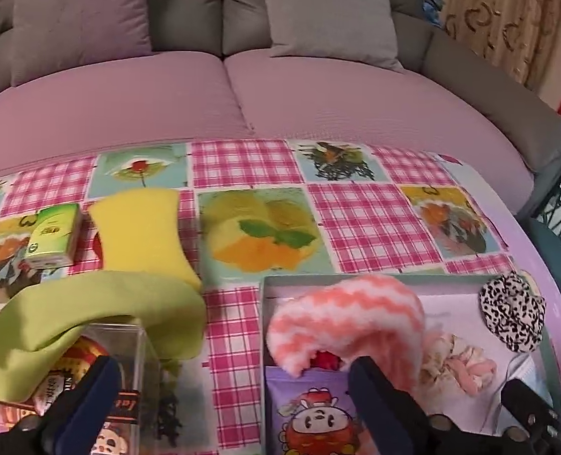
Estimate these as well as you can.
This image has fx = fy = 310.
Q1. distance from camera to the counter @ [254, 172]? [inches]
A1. Maybe 14 in.

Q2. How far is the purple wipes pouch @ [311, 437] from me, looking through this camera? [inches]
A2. The depth is 6 in.

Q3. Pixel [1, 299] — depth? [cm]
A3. Maybe 19 cm.

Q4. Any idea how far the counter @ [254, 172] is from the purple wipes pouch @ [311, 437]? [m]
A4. My estimate is 0.28 m.

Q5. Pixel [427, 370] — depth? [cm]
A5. Looks like 19 cm.

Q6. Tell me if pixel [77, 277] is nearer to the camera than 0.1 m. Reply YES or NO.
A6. NO

